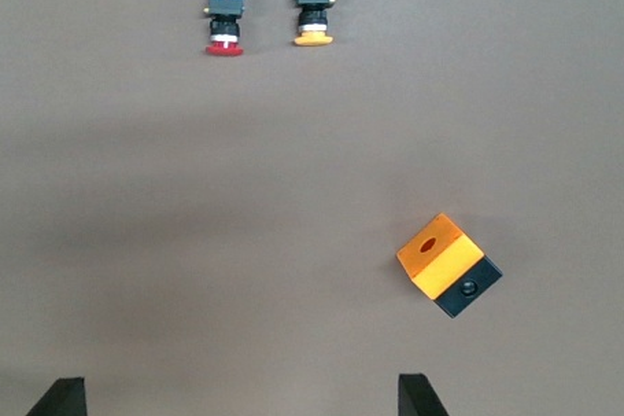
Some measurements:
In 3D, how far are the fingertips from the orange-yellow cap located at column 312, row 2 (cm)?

43.1 centimetres

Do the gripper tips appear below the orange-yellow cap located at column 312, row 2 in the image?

yes

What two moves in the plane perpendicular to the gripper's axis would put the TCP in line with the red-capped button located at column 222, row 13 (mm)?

39 millimetres to the left, 192 millimetres up

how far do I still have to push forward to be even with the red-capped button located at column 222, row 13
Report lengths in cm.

38.0 centimetres

